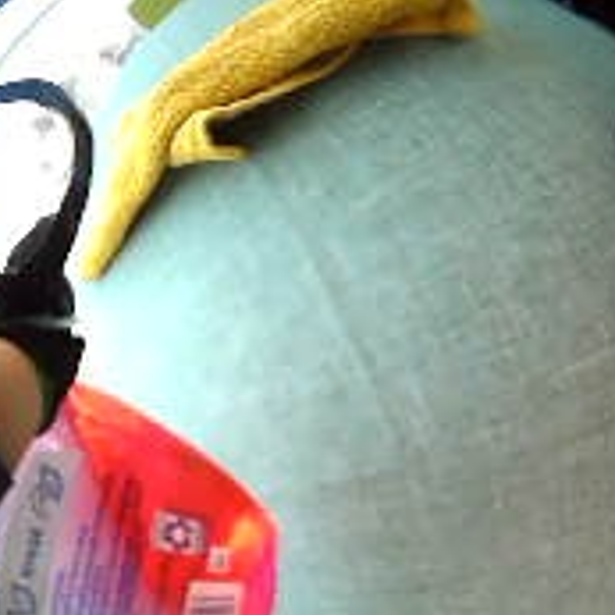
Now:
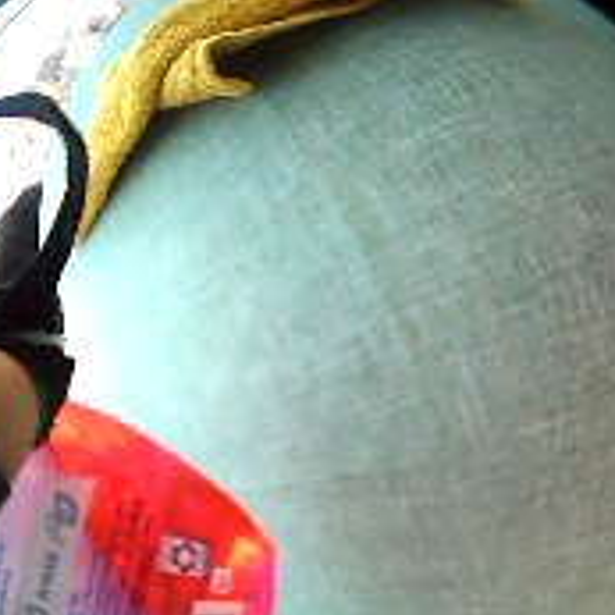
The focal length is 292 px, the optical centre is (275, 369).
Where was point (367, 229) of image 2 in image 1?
[332, 277]
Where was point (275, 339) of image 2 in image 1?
[263, 368]
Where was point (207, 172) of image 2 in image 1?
[209, 224]
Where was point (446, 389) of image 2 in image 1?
[398, 406]
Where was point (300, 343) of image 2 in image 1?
[283, 371]
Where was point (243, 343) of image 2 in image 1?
[238, 372]
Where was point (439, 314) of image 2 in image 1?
[389, 344]
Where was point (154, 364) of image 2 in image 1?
[163, 390]
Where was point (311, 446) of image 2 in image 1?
[293, 459]
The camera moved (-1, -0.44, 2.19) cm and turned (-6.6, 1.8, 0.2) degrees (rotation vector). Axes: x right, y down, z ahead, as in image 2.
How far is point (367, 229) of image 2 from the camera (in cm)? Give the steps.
Match in image 1: (332, 277)
Lens distortion: too large to triangulate
Depth: about 8.0 cm
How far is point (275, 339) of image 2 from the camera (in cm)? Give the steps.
Match in image 1: (263, 368)
Lens distortion: small
With the camera's turn undone = (263, 368) rotated by (6.6, -1.8, -0.2) degrees = (254, 334)
Disparity in x = 254 - 275 = -21 px
Pixels from centre = 254 - 275 = -21 px
Depth = (focal length * move right - pixels from centre * move ahead) / disparity = (292 * (-1) - (-21) * 2.19) / (-21) = (-292 - (-45.99)) / (-21) = -246.01 / (-21) = 11.7 cm
